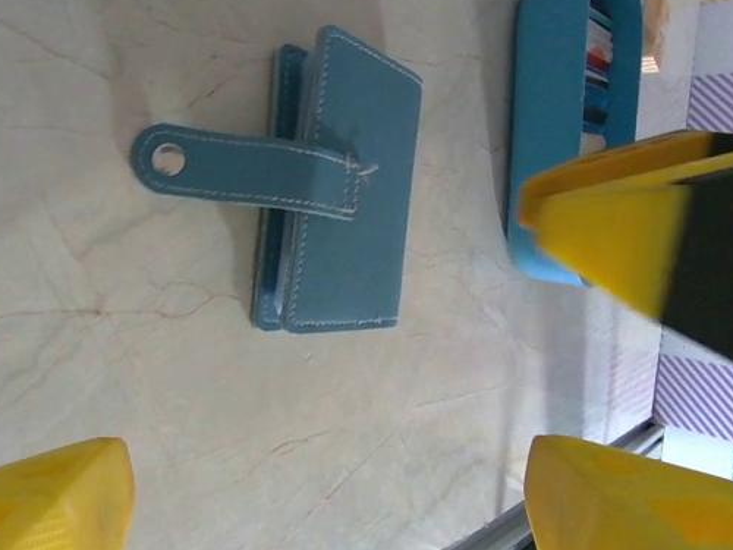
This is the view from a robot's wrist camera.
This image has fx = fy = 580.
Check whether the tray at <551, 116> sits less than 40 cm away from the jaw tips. Yep
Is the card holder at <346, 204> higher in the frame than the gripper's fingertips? Yep.
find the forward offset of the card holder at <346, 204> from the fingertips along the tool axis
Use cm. Estimated 12 cm.
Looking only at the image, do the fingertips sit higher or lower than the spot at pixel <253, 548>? The fingertips are higher in the image.
